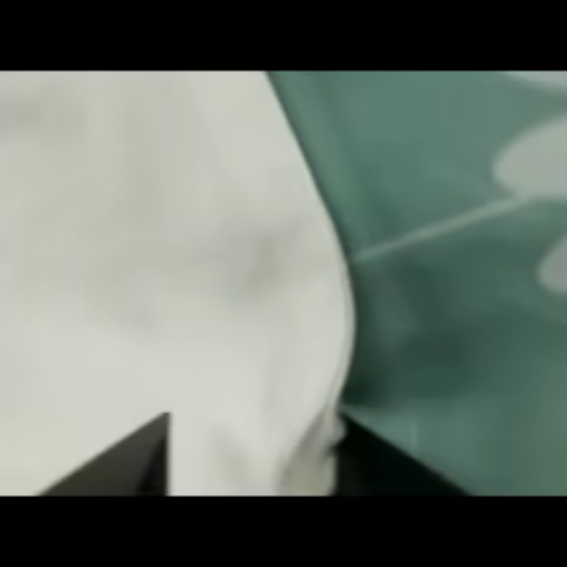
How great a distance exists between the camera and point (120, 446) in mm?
160

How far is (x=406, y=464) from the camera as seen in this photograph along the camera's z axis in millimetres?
149

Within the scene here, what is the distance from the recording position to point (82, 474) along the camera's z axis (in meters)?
0.14

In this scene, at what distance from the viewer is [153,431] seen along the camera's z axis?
17.5cm

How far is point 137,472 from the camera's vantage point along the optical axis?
0.15m

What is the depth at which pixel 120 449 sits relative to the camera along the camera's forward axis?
0.519 feet

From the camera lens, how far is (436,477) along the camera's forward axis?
0.14 meters
